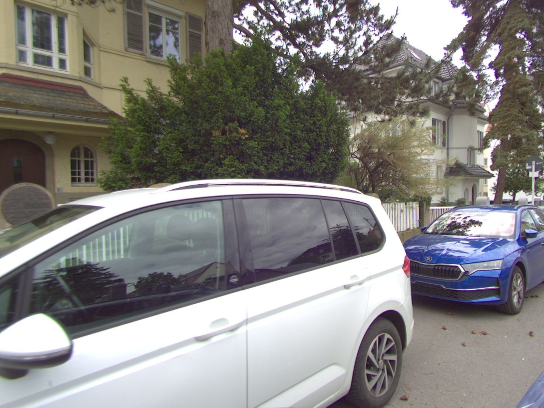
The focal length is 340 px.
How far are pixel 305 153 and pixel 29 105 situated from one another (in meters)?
6.52

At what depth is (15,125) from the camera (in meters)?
7.89

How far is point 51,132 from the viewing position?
28.8ft

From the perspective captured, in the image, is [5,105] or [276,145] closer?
[276,145]

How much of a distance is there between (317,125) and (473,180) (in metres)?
23.1

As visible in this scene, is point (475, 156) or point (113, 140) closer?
point (113, 140)

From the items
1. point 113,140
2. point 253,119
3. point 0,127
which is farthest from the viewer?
point 0,127

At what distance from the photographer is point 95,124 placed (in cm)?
868

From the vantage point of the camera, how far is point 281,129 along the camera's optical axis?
20.4 ft

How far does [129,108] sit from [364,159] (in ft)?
22.1

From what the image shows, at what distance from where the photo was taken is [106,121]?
873 cm

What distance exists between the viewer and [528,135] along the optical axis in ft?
61.7

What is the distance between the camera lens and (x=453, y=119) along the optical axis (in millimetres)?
24226

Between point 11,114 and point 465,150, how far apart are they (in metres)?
25.9

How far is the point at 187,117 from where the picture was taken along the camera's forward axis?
5.91m

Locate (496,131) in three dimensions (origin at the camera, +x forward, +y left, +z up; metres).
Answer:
(19.74, -13.58, 4.23)

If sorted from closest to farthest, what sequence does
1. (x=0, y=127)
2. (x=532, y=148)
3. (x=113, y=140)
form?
(x=113, y=140) → (x=0, y=127) → (x=532, y=148)

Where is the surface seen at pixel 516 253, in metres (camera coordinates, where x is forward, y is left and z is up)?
(4.44, -3.32, -0.65)

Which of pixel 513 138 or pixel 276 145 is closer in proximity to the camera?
pixel 276 145

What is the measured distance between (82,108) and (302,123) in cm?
607

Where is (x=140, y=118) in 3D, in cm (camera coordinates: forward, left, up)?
(594, 228, 143)

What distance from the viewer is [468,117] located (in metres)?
24.0

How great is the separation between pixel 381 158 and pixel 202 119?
20.5 ft
